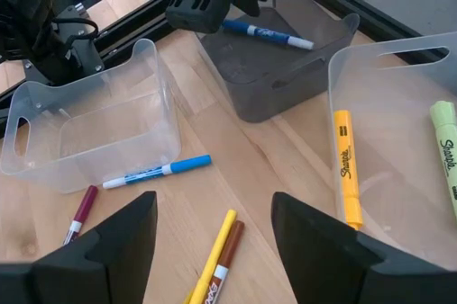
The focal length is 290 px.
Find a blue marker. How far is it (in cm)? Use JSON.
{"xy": [184, 165], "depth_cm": 33.7}
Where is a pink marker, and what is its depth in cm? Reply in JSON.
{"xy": [90, 196], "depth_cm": 35.7}
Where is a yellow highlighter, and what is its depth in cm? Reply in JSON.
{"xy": [342, 117], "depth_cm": 29.5}
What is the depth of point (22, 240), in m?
0.366
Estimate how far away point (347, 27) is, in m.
0.286
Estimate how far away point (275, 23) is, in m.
0.405
